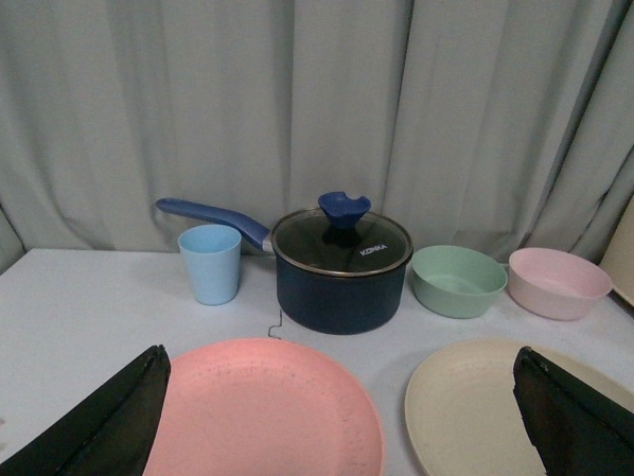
My fingers reach the cream plate near <475, 451> once I move 147 millimetres to the right, 254 millimetres down and 154 millimetres forward.
In the wrist camera view, aligning the jaws with the pink plate near <269, 426> takes a move of 31 millimetres to the left and 254 millimetres down.
The axial distance from the jaws to the pink plate near <269, 426> is 180 millimetres.
